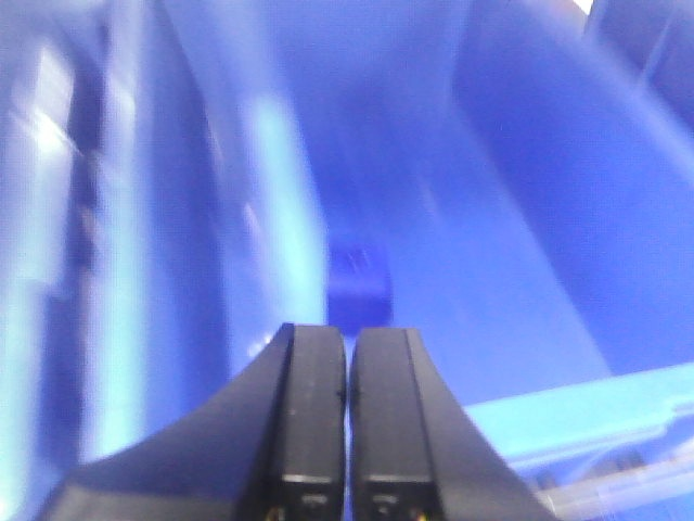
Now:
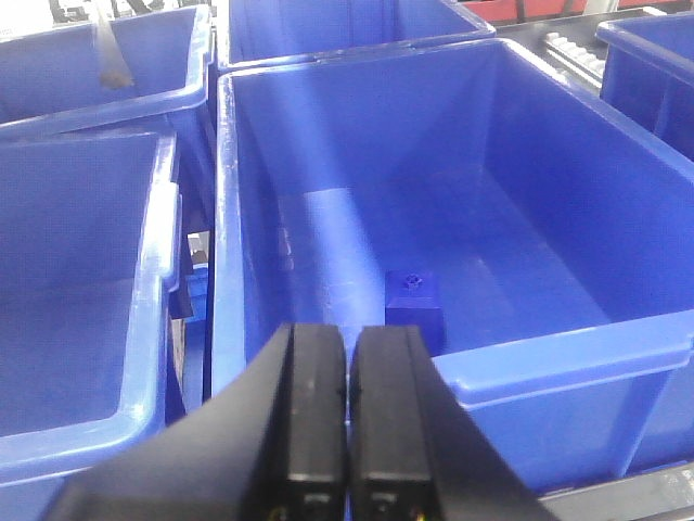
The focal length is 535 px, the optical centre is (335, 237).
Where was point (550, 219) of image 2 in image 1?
[518, 169]
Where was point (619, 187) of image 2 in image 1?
[602, 149]
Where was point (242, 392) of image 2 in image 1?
on the gripper
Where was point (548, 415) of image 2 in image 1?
hidden
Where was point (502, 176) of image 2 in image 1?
[470, 110]
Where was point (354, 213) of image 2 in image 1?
[301, 148]
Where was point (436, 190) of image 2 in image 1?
[395, 123]
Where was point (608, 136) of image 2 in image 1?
[598, 87]
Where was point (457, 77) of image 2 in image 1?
out of view
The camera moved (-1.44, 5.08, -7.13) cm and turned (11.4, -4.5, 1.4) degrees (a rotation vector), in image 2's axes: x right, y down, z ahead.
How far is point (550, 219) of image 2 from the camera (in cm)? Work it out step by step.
In image 1: (518, 169)
Lens distortion: small
Corrected for the turn = (518, 169) rotated by (-11.4, 4.5, -1.4) degrees = (565, 270)
Shift in y = 270 - 219 = 51 px
Pixels from centre = 270 - 237 = 33 px
Depth = (focal length × move down - pixels from centre × move ahead) / shift = (535 × 5.08 - 33 × (-7.13)) / 51 = (2717.8 - (-235.29)) / 51 = 2953.09 / 51 = 57.9 cm
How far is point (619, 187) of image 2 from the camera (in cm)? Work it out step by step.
In image 1: (602, 149)
Lens distortion: small
Corrected for the turn = (602, 149) rotated by (-11.4, 4.5, -1.4) degrees = (651, 248)
Shift in y = 248 - 187 = 61 px
Pixels from centre = 248 - 237 = 11 px
Depth = (focal length × move down - pixels from centre × move ahead) / shift = (535 × 5.08 - 11 × (-7.13)) / 61 = (2717.8 - (-78.43)) / 61 = 2796.23 / 61 = 45.8 cm
